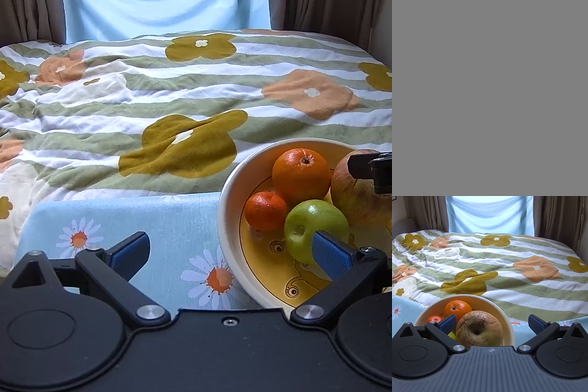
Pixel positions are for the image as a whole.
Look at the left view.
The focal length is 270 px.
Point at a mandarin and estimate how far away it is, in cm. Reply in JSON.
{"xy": [265, 210], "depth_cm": 22.1}
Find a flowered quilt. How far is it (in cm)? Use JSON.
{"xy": [162, 96], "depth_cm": 73.8}
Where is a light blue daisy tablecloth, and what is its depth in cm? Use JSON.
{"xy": [162, 223], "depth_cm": 25.2}
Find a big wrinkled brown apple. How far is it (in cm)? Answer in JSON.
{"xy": [361, 201], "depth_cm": 20.1}
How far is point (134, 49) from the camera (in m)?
0.904
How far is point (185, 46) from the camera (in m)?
0.921
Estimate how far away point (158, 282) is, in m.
0.211
